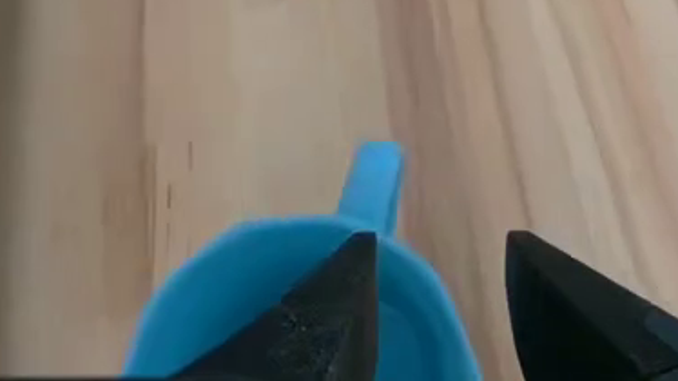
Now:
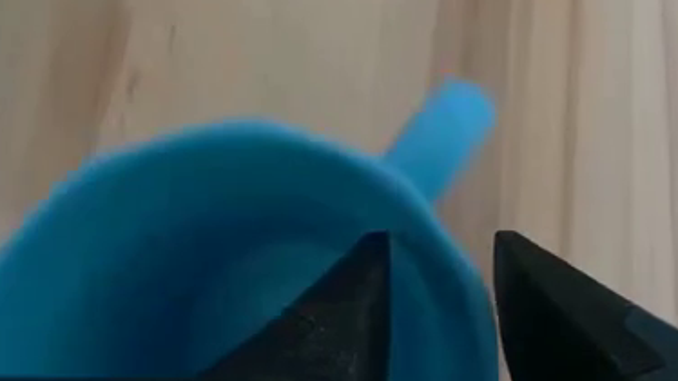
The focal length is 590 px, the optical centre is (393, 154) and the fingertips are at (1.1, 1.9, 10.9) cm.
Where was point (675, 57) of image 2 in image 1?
[580, 66]
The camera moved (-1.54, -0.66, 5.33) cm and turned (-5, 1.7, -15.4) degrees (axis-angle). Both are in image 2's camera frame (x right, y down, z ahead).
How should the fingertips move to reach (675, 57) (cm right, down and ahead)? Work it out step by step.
Match in image 1: (580, 66)
Lens distortion: small
Corrected for the turn = (580, 66) rotated by (5, -1.7, 15.4) degrees = (587, 65)
Parallax in x = 587 - 675 = -88 px
Pixels from centre = 587 - 393 = 194 px
Depth = (focal length * move right - pixels from centre * move ahead) / parallax = (590 * (-1.54) - 194 * 5.33) / (-88) = (-908.6 - 1034.02) / (-88) = -1942.62 / (-88) = 22.1 cm
Right of the camera = (x - centre x) * depth / focal length = (675 - 393) * 22.1 / 590 = 10.6 cm
Down from the camera = (y - centre y) * depth / focal length = (57 - 154) * 22.1 / 590 = -3.6 cm
Offset = (right, down, depth) - fingertips = (10.6, -3.6, 22.1) - (1.1, 1.9, 10.9) = (9.5, -5.5, 11.2) cm
If I closed now, would that point be between the fingertips? no
